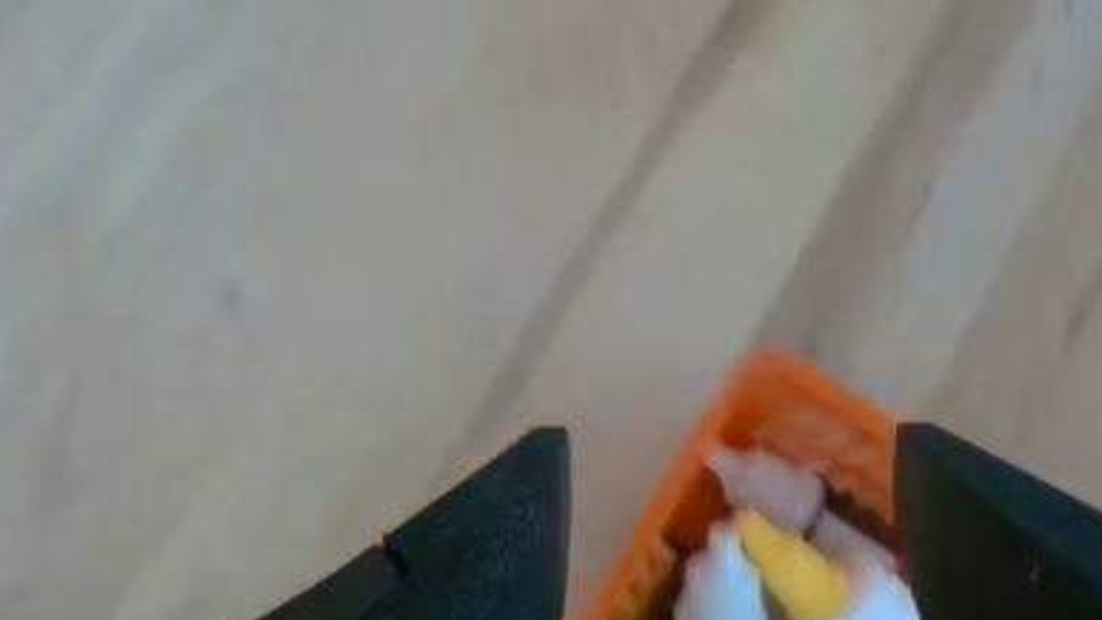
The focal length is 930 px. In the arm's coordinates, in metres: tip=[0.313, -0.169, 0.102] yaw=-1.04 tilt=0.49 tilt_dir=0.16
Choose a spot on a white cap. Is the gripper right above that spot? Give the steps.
White cap: at (720, 615)
Going straight down, the gripper lands at: (600, 425)
Gap right in the picture ≈ 0.017 m
Gap up in the picture ≈ -0.034 m
Picture right, in the arm's axes = (cos(yaw), sin(yaw)) = (cos(-1.04), sin(-1.04)) = (0.506, -0.862)
Picture up, in the arm's axes = (-sin(yaw), cos(yaw)) = (0.862, 0.506)
Move = gap right × picture right + gap up × picture up = 0.017 × (0.506, -0.862) + (-0.034) × (0.862, 0.506) = (-0.021, -0.032) m
New position = tip + move = (0.313, -0.169) + (-0.021, -0.032) = (0.292, -0.201) m
Length of the move = √((-0.021)² + (-0.032)²) = 0.038 m
Lined up (within 0.02 m)? 0.038 ≥ 0.02, so no
